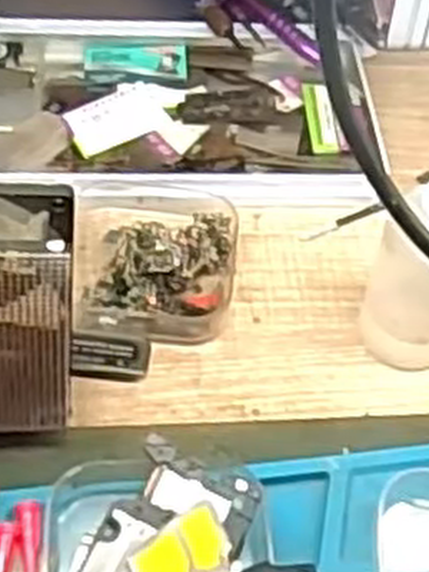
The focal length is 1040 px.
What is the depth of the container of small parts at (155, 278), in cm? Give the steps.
Opposite edges: (74, 266), (236, 266)
True size ≈ 5.9 cm
Size in pixels = 236 - 74 = 162 px
Depth = focal length * true size / size in pixels = 1040 * 5.9 / 162 = 37.9 cm
